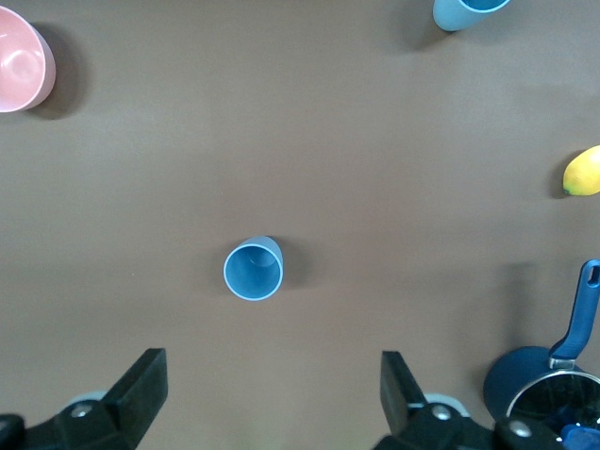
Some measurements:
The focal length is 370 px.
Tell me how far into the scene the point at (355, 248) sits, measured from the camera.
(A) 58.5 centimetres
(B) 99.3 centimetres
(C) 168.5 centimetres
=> A
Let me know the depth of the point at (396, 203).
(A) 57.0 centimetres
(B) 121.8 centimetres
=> A
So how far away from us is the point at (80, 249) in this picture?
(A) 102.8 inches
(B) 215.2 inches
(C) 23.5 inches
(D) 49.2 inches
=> C
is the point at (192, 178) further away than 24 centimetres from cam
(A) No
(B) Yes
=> B
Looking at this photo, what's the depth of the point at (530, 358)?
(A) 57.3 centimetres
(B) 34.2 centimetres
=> A
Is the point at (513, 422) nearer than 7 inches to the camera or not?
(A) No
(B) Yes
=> B
